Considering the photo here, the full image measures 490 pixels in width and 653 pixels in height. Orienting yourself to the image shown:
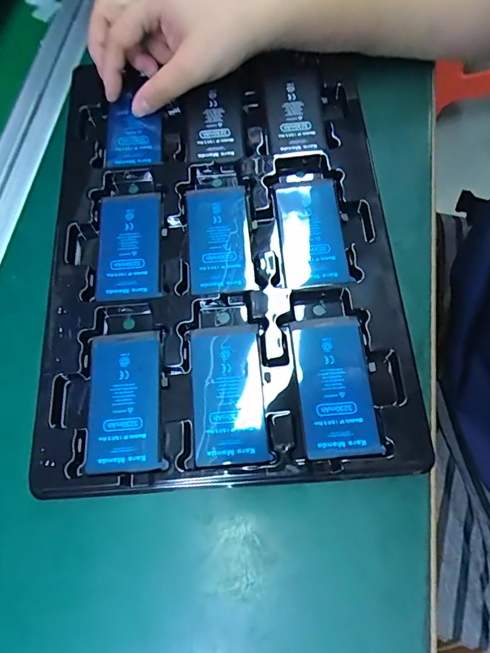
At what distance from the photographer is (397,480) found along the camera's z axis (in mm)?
250

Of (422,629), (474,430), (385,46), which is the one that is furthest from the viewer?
(385,46)

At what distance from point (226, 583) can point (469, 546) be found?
0.633 ft

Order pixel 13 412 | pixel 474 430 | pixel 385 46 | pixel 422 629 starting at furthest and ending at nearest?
pixel 385 46
pixel 474 430
pixel 13 412
pixel 422 629

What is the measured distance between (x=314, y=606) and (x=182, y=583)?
7.1 centimetres

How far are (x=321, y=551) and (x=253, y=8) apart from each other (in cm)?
35.7

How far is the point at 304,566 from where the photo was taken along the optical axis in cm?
23.9

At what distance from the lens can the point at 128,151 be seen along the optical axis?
338 mm

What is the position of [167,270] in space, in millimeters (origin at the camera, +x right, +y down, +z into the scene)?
(-52, -38, 296)

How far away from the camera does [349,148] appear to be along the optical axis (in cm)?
32.5

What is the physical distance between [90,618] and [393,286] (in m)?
0.256

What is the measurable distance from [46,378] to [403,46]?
1.192 feet

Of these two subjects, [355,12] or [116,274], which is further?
[355,12]

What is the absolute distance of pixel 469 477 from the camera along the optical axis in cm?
32.9

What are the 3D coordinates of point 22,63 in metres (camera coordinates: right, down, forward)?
(-0.260, -0.308, 0.514)

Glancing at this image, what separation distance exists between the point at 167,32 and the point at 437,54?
0.211 m

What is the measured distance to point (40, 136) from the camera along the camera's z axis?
39.0 cm

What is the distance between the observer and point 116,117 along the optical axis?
1.178 feet

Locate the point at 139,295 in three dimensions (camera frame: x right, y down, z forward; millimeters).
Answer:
(-71, -21, 295)

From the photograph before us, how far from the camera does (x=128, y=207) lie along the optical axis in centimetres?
31.9

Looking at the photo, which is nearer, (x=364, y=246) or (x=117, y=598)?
(x=117, y=598)

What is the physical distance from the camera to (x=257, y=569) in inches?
9.38

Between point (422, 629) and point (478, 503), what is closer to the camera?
point (422, 629)
